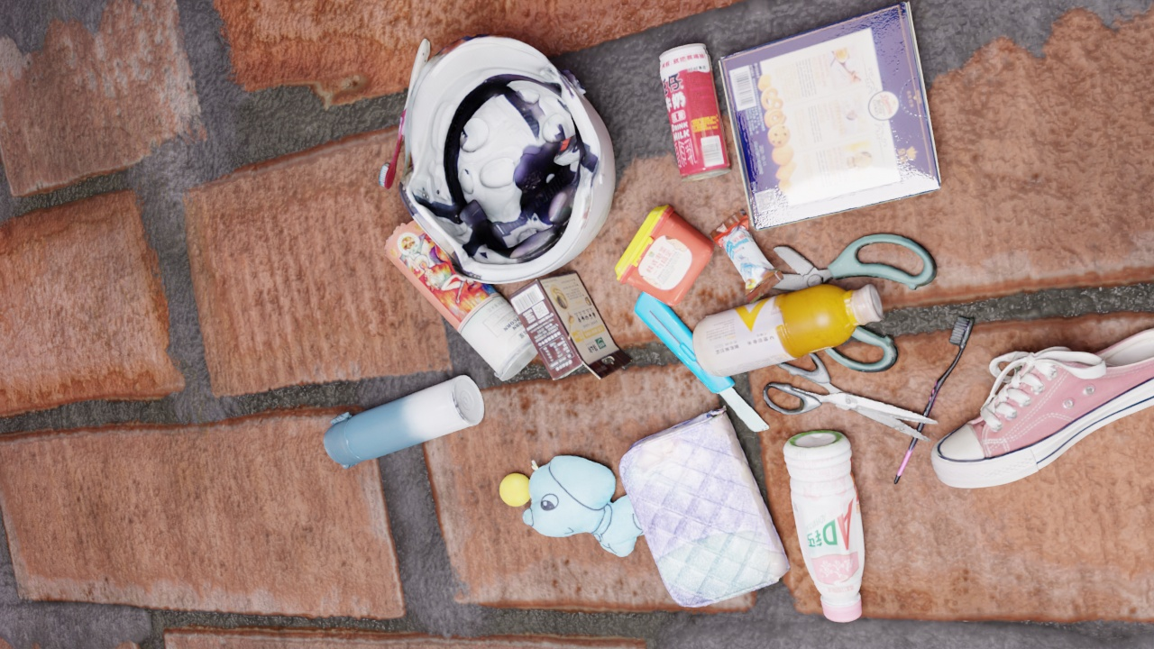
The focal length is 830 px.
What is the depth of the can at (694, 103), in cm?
86.4
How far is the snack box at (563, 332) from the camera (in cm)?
91.7
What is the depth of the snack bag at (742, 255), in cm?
86.1
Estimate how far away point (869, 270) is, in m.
0.845
